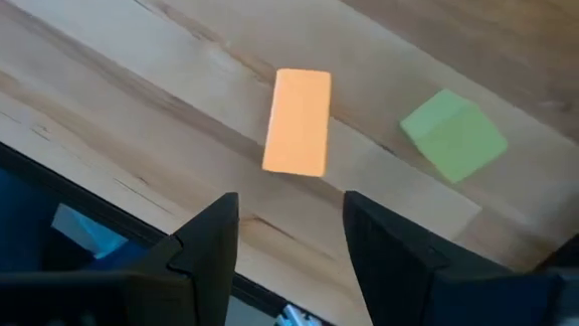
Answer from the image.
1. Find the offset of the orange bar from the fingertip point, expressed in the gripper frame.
right: 0.006 m, up: 0.014 m, forward: 0.051 m
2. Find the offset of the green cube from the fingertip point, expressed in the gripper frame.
right: 0.075 m, up: 0.011 m, forward: 0.044 m
